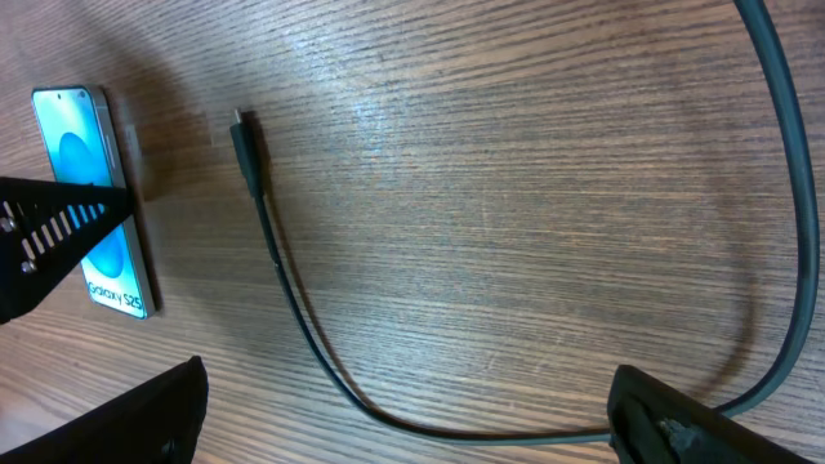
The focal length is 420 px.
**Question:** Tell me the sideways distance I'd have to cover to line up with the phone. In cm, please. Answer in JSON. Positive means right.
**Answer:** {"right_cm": -19.9}

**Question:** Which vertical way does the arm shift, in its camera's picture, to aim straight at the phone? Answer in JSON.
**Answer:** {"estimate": "up"}

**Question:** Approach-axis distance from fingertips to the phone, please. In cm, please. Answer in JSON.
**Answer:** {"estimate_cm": 17.7}

